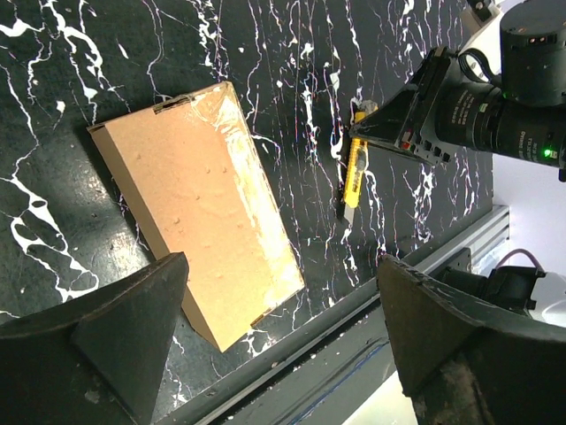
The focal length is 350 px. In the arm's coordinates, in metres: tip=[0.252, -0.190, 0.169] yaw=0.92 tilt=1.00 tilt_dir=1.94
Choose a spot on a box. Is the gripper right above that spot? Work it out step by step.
Box: at (181, 158)
Where the gripper would land: (179, 234)
Gap right in the image ≈ 0.001 m
Gap up in the image ≈ 0.051 m
Image right, in the arm's axes = (cos(yaw), sin(yaw)) = (cos(0.92), sin(0.92)) = (0.606, 0.796)
Image up, in the arm's axes = (-sin(yaw), cos(yaw)) = (-0.796, 0.606)
Move = gap right × image right + gap up × image up = 0.001 × (0.606, 0.796) + 0.051 × (-0.796, 0.606) = (-0.040, 0.032) m
Goal = tip + move = (0.252, -0.190) + (-0.040, 0.032) = (0.212, -0.158) m
Distance to move = √((-0.040)² + 0.032²) = 0.051 m
Lined up (within 0.02 m)? 0.051 ≥ 0.02, so no
